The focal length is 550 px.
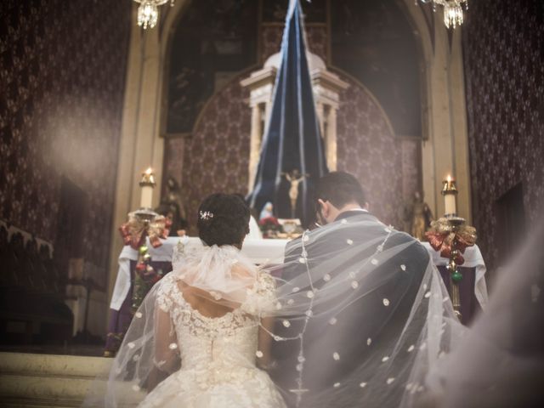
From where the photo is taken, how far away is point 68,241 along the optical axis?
6520 millimetres

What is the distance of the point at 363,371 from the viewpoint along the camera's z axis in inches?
81.4

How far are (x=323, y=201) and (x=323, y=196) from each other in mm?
23

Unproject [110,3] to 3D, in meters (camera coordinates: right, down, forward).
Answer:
(-2.28, -2.82, 7.70)

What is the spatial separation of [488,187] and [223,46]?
14.9 ft

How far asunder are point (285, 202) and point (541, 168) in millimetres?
2562

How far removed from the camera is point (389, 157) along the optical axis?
27.3 feet

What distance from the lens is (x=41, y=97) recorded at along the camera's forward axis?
5535 mm

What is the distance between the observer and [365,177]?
8219mm

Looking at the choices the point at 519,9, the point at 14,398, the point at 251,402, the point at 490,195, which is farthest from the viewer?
the point at 490,195

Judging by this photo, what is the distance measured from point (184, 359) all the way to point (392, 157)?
6759 millimetres

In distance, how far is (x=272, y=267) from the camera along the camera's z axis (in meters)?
2.27

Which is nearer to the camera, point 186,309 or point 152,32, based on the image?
point 186,309

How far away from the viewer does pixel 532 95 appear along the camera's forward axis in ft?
17.6

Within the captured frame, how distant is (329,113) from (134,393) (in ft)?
19.4

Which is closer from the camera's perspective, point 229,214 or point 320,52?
point 229,214

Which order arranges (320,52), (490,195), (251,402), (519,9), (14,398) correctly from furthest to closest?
1. (320,52)
2. (490,195)
3. (519,9)
4. (14,398)
5. (251,402)

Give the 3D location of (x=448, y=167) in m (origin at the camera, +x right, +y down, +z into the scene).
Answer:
(2.59, -0.54, 8.03)

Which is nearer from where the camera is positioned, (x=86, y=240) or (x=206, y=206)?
(x=206, y=206)

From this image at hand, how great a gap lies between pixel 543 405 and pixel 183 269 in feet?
4.36

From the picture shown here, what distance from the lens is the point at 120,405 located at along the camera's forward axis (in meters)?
2.16

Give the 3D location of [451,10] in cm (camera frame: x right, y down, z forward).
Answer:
(138, -148, 418)

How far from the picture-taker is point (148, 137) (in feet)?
27.3
